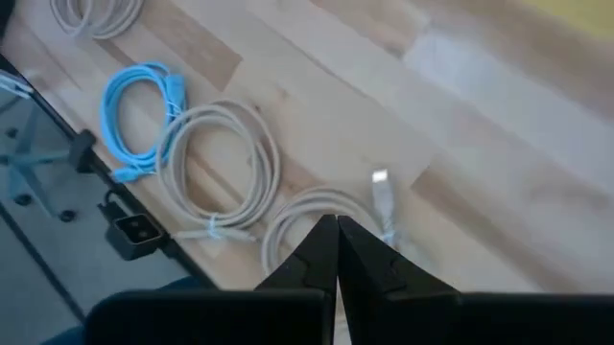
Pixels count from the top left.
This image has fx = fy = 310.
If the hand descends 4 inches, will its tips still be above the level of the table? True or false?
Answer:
True
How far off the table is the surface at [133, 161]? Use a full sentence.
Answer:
Relative to the table, the height of the surface at [133, 161] is 0.6 inches.
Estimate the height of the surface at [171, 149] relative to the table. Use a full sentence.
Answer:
The surface at [171, 149] is 0.7 inches above the table.
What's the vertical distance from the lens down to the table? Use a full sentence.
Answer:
The lens's height over the table is 12.0 inches.
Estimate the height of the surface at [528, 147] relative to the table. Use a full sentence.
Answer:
Measured up from the table, the surface at [528, 147] is at 0.0 inches.
